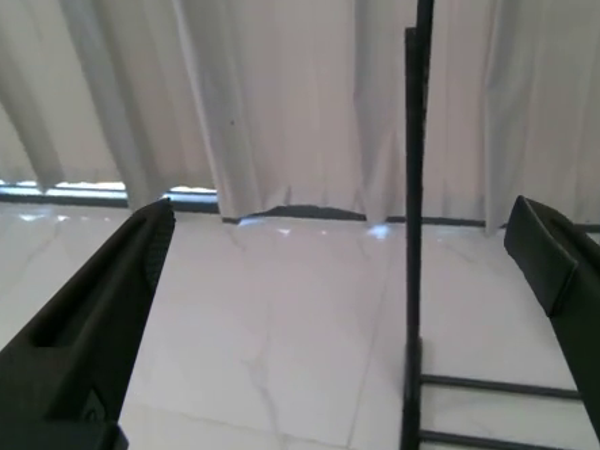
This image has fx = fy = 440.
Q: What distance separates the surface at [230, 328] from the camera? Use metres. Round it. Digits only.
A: 1.19
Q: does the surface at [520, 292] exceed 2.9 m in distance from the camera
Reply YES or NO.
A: NO
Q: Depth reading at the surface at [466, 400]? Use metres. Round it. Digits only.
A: 0.92
